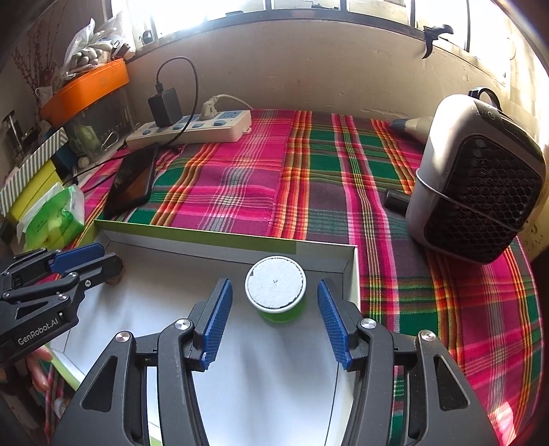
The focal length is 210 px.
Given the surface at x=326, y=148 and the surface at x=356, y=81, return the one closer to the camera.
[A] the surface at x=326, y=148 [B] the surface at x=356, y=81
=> [A]
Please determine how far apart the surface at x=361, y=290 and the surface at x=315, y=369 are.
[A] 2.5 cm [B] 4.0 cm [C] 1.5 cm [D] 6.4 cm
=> [D]
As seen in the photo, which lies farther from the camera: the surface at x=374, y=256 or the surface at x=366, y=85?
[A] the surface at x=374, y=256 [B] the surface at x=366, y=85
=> [B]
